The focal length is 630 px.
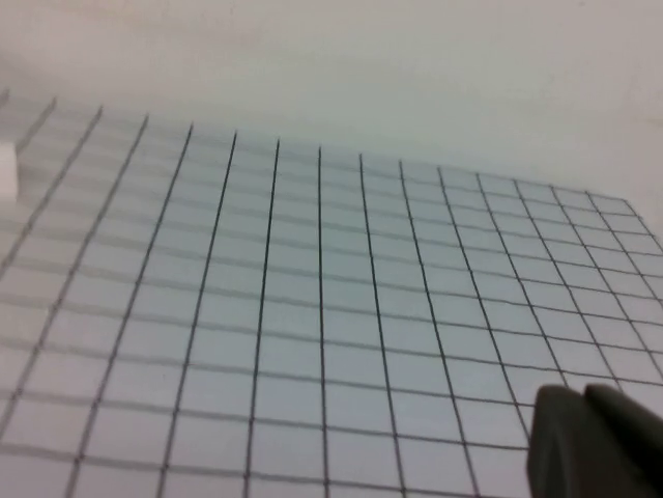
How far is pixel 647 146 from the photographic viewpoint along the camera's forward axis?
767 mm

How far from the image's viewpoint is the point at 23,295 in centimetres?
45.5

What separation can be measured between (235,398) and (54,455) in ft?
0.37

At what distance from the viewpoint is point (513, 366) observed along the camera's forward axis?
0.51 metres

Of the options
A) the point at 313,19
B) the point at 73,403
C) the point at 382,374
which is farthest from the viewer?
the point at 313,19

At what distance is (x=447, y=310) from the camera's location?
54.7cm

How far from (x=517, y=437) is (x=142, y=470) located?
10.00 inches

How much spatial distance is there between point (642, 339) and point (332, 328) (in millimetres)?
295

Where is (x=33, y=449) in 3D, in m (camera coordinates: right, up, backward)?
(-0.169, -0.107, -0.363)

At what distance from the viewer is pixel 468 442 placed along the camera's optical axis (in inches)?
17.12

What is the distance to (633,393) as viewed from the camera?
0.52 meters

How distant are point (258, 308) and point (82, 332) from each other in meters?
0.13

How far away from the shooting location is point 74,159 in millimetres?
608

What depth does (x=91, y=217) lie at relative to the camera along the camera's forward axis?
54.3 centimetres

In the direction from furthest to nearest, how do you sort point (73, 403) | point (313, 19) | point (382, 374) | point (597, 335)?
1. point (313, 19)
2. point (597, 335)
3. point (382, 374)
4. point (73, 403)

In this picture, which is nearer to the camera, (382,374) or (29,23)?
(382,374)

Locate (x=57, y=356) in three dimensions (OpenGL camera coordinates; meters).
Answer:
(-0.180, -0.062, -0.419)

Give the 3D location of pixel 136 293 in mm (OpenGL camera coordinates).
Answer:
(-147, -23, -481)

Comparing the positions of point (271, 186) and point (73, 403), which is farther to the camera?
point (271, 186)

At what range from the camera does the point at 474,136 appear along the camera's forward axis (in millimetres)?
749

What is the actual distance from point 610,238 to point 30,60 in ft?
2.18

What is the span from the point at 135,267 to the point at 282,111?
297mm

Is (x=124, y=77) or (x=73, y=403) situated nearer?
(x=73, y=403)
